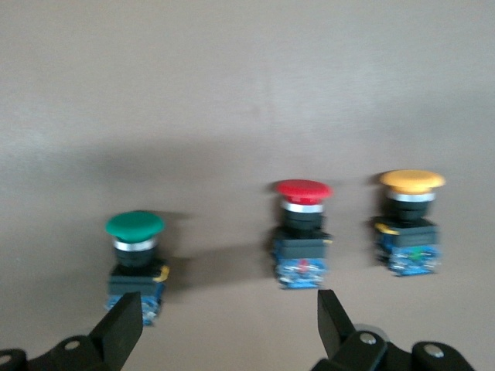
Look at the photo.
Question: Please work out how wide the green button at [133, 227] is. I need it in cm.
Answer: approx. 3.7cm

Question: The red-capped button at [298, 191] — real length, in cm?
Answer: approx. 3.7cm

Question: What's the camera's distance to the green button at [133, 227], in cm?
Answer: approx. 20.4cm

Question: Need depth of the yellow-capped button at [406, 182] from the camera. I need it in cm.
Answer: approx. 21.4cm

